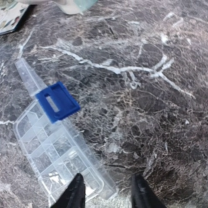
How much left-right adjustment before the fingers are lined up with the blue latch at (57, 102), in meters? Left: 0.032 meters.
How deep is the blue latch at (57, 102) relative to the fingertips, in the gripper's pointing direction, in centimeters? 2.0 centimeters.
